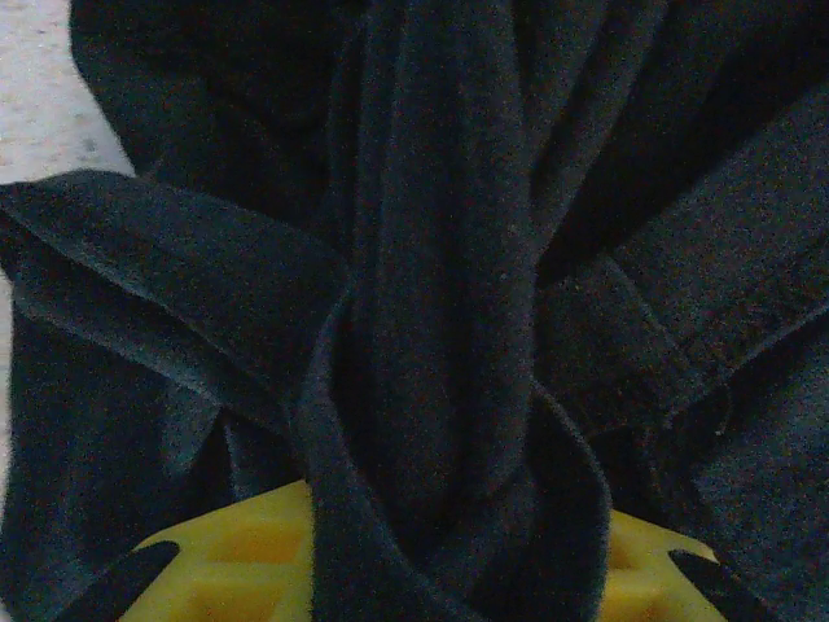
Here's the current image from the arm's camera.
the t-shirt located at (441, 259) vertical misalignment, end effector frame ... Up by 5.1 cm
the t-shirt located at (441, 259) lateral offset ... Right by 0.2 cm
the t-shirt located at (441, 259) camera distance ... 6.0 cm
